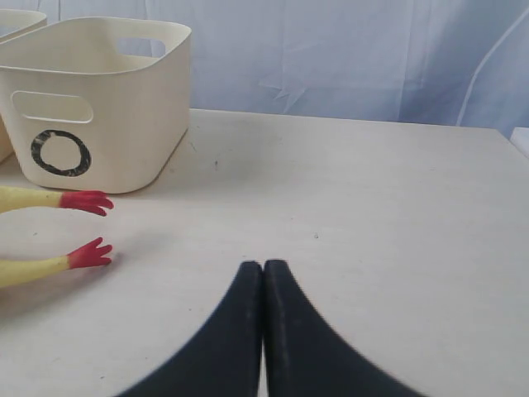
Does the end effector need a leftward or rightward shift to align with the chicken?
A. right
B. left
B. left

